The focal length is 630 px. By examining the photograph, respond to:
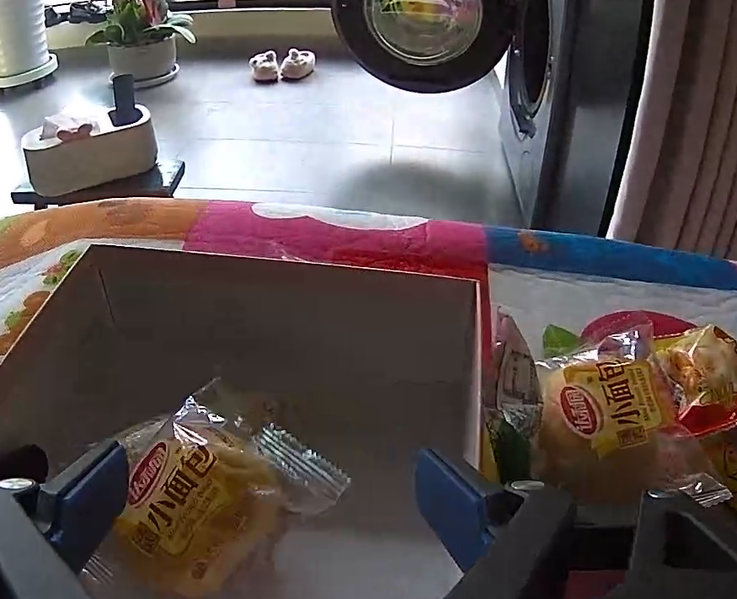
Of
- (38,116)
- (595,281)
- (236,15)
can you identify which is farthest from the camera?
(236,15)

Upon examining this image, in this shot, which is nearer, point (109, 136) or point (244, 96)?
point (109, 136)

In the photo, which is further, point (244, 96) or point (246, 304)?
point (244, 96)

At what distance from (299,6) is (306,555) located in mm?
2462

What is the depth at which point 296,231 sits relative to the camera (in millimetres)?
417

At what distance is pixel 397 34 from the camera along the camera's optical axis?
163.7 centimetres

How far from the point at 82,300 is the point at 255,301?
8.7 cm

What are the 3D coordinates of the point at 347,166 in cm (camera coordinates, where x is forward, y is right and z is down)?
(165.6, -5.2, -35.4)

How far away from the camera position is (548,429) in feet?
0.872

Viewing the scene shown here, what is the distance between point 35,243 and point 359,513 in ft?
1.117

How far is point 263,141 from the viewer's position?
176.9cm

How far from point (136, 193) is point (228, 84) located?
1201 mm

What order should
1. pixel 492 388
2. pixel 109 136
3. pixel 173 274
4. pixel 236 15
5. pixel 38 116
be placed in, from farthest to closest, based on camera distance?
1. pixel 236 15
2. pixel 38 116
3. pixel 109 136
4. pixel 173 274
5. pixel 492 388

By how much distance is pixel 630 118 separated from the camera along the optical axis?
82.5cm

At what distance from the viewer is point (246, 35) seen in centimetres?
238.3

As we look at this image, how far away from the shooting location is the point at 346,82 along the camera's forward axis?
2.121m

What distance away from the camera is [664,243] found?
813 mm

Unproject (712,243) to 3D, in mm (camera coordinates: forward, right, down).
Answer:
(800, 493, -78)

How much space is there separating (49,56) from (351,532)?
2.608 m

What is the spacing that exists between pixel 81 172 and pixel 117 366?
2.730 ft

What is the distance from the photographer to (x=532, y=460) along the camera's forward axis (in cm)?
23.5

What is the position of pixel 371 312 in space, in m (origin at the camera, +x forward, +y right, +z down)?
(0.297, 0.002, 0.006)

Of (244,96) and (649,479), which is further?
(244,96)
